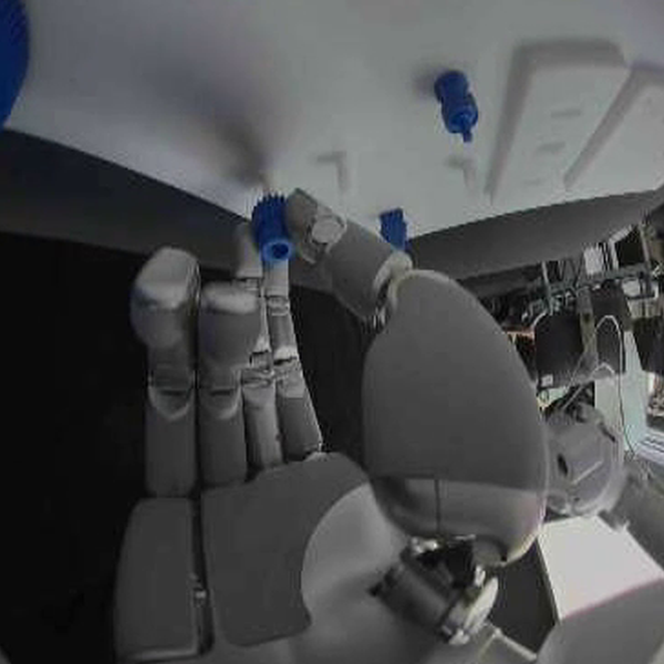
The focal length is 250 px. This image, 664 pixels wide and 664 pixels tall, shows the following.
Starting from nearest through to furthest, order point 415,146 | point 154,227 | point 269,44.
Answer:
point 269,44 < point 415,146 < point 154,227

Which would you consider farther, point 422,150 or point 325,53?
point 422,150

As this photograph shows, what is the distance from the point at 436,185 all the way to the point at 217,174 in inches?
5.21

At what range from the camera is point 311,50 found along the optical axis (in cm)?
5.6

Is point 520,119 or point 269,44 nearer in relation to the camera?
point 269,44

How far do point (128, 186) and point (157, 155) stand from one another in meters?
0.042

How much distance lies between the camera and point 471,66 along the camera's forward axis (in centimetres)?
6.0

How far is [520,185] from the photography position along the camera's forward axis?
130 millimetres

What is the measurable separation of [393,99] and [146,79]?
8.9 cm

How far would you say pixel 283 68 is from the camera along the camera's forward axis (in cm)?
6.1

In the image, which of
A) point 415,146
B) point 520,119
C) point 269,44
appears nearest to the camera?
point 269,44

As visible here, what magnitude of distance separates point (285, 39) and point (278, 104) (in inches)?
0.97

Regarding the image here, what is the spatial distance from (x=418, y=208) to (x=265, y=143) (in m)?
0.126

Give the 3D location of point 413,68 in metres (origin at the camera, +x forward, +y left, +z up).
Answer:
(0.064, -0.029, 0.073)

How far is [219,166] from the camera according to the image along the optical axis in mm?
100

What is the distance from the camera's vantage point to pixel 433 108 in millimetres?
81

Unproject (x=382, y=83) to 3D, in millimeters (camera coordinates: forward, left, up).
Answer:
(70, -19, 72)

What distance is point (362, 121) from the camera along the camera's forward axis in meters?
0.088

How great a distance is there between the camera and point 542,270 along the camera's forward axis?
0.862 meters

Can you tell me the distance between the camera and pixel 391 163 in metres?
0.118

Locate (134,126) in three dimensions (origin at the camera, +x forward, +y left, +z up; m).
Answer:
(0.062, 0.076, 0.062)

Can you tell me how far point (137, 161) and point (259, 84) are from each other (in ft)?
0.214

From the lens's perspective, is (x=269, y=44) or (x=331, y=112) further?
(x=331, y=112)
